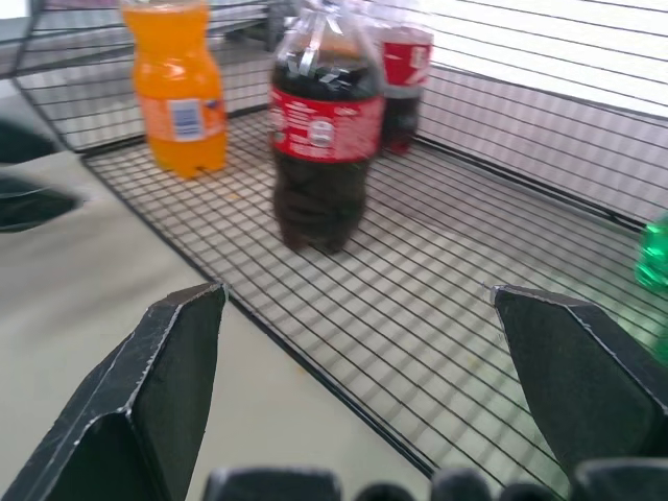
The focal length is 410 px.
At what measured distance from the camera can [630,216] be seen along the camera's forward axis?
1.117 ft

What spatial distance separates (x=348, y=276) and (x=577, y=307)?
0.182 metres

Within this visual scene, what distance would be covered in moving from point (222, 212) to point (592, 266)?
260 millimetres

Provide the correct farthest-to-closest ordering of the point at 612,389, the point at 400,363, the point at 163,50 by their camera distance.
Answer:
1. the point at 163,50
2. the point at 400,363
3. the point at 612,389

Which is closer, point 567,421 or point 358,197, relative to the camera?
point 567,421

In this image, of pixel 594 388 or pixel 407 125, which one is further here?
pixel 407 125

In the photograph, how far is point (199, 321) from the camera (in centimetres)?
8.3

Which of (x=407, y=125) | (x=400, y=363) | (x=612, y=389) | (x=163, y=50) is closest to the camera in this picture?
(x=612, y=389)

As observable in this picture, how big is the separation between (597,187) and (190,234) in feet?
1.133

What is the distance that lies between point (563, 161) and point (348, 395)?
0.325 metres

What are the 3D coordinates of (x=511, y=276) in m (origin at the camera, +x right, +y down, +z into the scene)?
(0.118, 0.017, 0.266)

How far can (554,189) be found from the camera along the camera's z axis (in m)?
0.342

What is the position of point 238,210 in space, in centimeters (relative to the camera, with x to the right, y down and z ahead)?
(-6.6, -2.9, 30.0)

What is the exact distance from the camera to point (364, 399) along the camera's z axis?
0.189 metres

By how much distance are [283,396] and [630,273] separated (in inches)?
9.68

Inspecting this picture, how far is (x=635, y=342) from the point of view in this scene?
6.8cm

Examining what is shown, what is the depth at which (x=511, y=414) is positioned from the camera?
18.8 cm

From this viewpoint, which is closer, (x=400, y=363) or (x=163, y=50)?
(x=400, y=363)

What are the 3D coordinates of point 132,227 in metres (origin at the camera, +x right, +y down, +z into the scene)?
(-0.134, -0.016, 0.278)

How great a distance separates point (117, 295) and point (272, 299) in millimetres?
87

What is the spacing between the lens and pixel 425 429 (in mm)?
180

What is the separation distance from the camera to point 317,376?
0.644 feet

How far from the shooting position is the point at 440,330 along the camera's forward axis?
22.6cm
